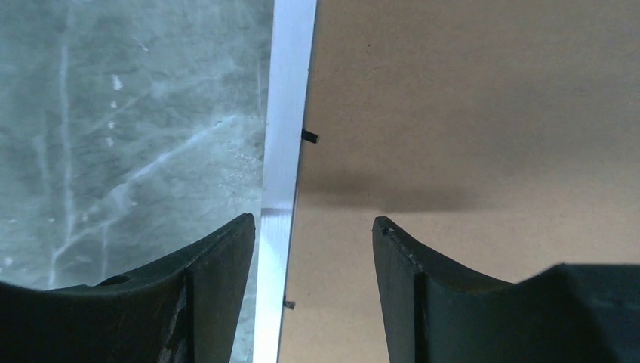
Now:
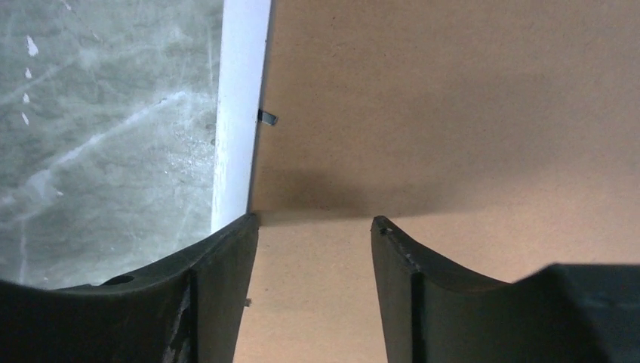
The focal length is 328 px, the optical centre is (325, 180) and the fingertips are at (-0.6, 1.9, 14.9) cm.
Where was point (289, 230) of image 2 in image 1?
[330, 238]
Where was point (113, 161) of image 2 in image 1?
[177, 176]
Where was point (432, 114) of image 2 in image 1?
[466, 129]
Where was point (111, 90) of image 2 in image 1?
[176, 115]
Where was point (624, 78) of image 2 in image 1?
out of view
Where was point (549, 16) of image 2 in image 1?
[585, 30]
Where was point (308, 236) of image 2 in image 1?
[347, 242]
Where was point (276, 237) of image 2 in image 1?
[318, 245]
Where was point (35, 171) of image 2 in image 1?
[115, 185]
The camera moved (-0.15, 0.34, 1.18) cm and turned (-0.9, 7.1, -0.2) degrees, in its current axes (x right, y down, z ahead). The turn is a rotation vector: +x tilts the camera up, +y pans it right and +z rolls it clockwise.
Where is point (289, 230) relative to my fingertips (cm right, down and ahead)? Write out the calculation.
In image 1: (330, 238)
Lens distortion: small
With the camera's turn undone = (330, 238) rotated by (0.9, -7.1, 0.2) degrees = (289, 233)
Shift in y = 233 - 230 = 3 px, too small to triangulate
Depth ~ 15.9 cm
Right of the camera = (x - centre x) * depth / focal length = (289 - 325) * 15.9 / 328 = -1.7 cm
Down from the camera = (y - centre y) * depth / focal length = (230 - 180) * 15.9 / 328 = 2.4 cm
Offset = (right, down, depth) - fingertips = (-1.7, 2.4, 15.9) - (-0.6, 1.9, 14.9) = (-1.1, 0.5, 1.0) cm
Between the fingers? maybe
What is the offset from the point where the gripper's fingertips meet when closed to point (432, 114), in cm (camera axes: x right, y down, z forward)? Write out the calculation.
In image 1: (466, 129)
Lens distortion: small
With the camera's turn undone = (466, 129) rotated by (0.9, -7.1, 0.2) degrees = (421, 126)
Shift in y = 126 - 114 = 12 px
Pixels from centre = 126 - 180 = -54 px
Depth = (focal length * move down - pixels from centre * move ahead) / shift = (328 * 0.34 - (-54) * 1.18) / 12 = (111.52 - (-63.72)) / 12 = 175.24 / 12 = 14.6 cm
Right of the camera = (x - centre x) * depth / focal length = (432 - 325) * 14.6 / 328 = 4.8 cm
Down from the camera = (y - centre y) * depth / focal length = (114 - 180) * 14.6 / 328 = -2.9 cm
Offset = (right, down, depth) - fingertips = (4.8, -2.9, 14.6) - (-0.6, 1.9, 14.9) = (5.4, -4.8, -0.3) cm
Between the fingers? no
